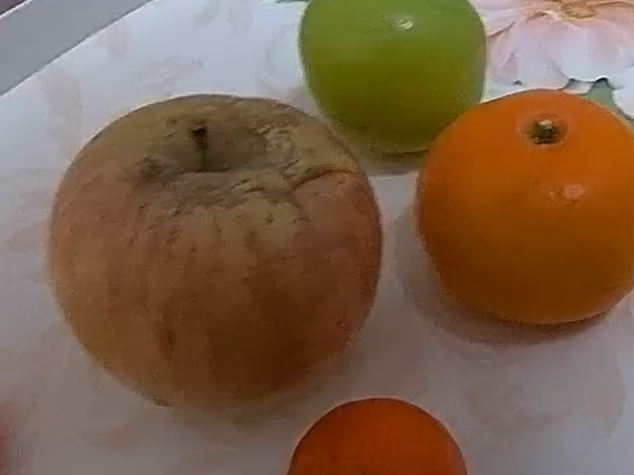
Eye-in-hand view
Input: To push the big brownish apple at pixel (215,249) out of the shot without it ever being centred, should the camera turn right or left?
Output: Right
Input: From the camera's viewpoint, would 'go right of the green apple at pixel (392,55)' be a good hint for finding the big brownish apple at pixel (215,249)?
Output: No
